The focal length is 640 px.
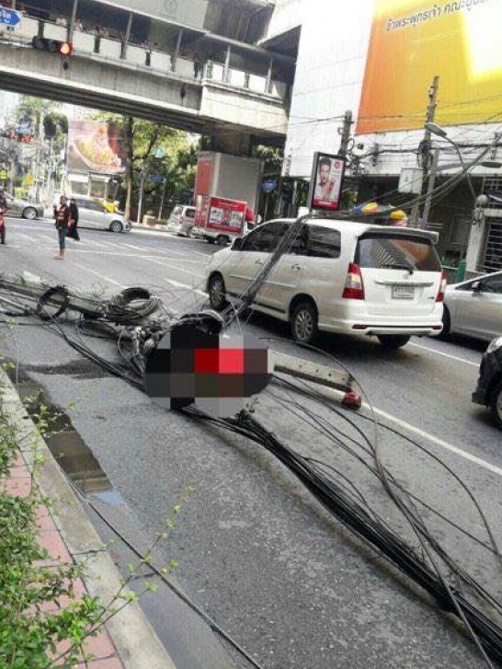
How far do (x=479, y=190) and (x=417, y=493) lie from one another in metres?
21.4

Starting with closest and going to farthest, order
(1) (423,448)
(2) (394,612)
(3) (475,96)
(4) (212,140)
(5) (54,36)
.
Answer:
(2) (394,612), (1) (423,448), (3) (475,96), (5) (54,36), (4) (212,140)

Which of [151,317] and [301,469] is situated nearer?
[301,469]

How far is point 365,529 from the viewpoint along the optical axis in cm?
385

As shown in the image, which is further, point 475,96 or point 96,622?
point 475,96

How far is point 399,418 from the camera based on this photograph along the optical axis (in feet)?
20.9

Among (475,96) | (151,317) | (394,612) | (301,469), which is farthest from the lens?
(475,96)

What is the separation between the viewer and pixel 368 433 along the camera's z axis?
5803 millimetres

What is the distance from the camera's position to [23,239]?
21.1 m

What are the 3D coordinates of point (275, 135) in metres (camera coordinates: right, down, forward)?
(1.46, -11.83, 37.92)

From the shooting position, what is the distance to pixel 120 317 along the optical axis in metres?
8.39

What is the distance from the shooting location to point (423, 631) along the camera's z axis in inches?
123

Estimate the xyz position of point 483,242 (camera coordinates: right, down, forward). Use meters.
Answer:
(7.97, -3.16, 21.74)

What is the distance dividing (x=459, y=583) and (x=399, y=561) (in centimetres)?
33

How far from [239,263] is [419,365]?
11.5 ft

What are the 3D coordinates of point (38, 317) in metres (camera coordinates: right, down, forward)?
(-3.03, -0.25, 9.15)

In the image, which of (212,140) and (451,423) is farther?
(212,140)

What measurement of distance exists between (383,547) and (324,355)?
5.12 meters

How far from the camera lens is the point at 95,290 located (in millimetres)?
10965

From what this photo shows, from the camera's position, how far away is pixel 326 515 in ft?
13.7

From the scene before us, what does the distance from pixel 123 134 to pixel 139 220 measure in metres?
6.77

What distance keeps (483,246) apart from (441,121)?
198 inches

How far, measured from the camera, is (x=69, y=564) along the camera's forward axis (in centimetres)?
287
